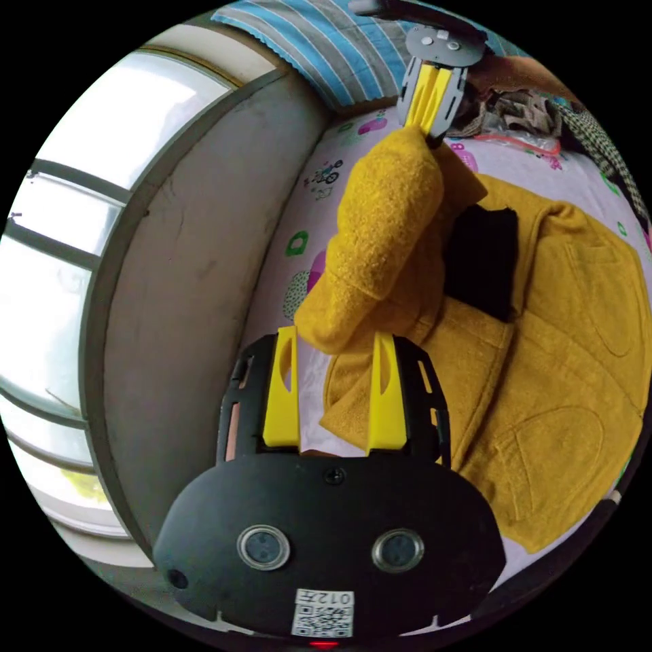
whether point (166, 250) is farther from the viewer than point (482, 410)
Write 1 for yes and 0 for no.
1
At what distance from the camera does point (318, 237) appear? Report lengths in meters.
0.526 meters
Which one is deeper in the image, point (492, 356) or point (193, 334)?
point (193, 334)
Estimate depth: point (193, 248). Report lengths in meters.
0.465 meters
